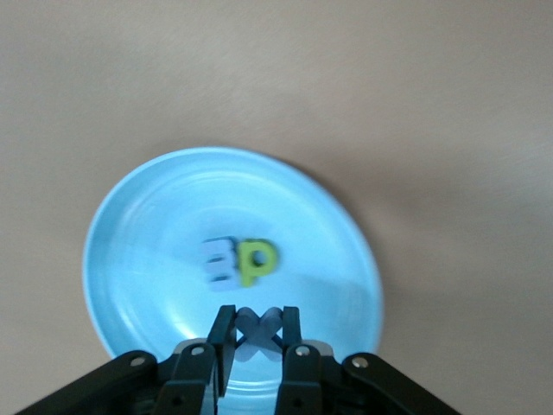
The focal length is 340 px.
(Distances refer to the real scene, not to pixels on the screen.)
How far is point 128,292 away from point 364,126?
0.200 metres

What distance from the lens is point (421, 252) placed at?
0.687 ft

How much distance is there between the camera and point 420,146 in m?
0.196

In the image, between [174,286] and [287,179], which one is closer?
[287,179]

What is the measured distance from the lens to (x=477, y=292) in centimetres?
20.9

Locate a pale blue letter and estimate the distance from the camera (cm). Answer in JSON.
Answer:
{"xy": [218, 260], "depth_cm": 22.1}

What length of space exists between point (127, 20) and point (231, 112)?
3.48 inches

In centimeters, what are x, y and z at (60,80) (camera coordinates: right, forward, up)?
(-15.0, 22.8, 9.0)

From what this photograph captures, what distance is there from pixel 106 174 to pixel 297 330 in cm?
18.2

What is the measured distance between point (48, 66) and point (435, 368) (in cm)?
33.6

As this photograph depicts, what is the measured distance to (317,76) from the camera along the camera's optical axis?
197 mm

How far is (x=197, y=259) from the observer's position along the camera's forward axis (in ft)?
0.762

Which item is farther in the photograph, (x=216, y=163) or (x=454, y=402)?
(x=454, y=402)

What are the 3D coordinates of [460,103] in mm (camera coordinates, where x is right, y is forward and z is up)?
(102, 186, 61)

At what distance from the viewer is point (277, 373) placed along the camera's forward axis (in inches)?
9.31

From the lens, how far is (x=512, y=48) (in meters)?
0.176

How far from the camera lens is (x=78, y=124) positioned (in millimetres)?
233

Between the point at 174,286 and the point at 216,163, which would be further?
the point at 174,286

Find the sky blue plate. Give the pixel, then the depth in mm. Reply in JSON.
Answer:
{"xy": [138, 225], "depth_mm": 230}
